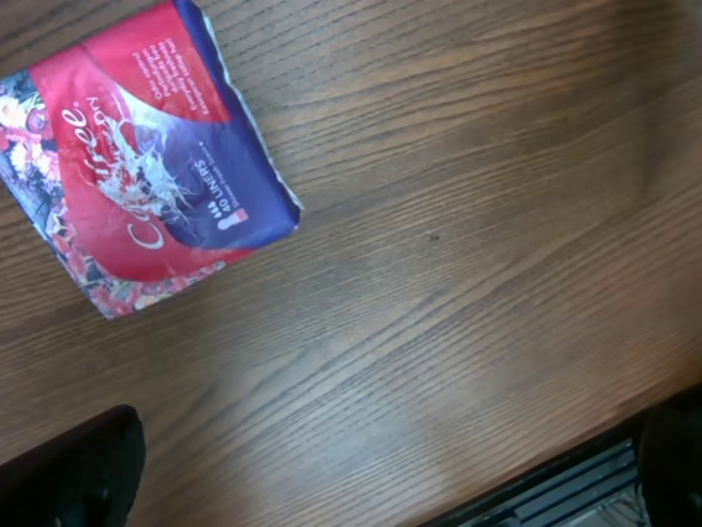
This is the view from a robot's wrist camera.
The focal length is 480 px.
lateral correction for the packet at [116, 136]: Left.
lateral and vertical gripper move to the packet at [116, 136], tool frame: 13.0 cm to the left, 2.7 cm up.
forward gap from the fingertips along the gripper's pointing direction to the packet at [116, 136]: 16.3 cm.
